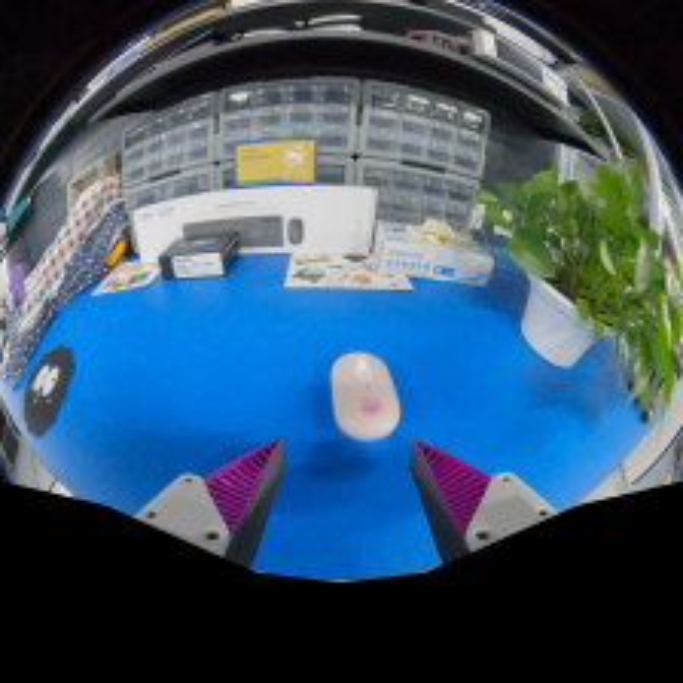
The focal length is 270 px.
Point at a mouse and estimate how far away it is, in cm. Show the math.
Pixel: (364, 391)
Edges: (335, 399), (395, 392)
Size in the image = √((395 - 335)² + (399 - 392)²) = 60 px
Real size ≈ 5.4 cm
Depth = focal length × real size / size in the image = 270 × 5.4 / 60 = 24.3 cm
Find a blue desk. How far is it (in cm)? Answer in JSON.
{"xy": [184, 382], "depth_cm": 25.8}
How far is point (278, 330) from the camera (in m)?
0.333
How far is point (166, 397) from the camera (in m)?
0.239
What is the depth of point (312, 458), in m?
0.211
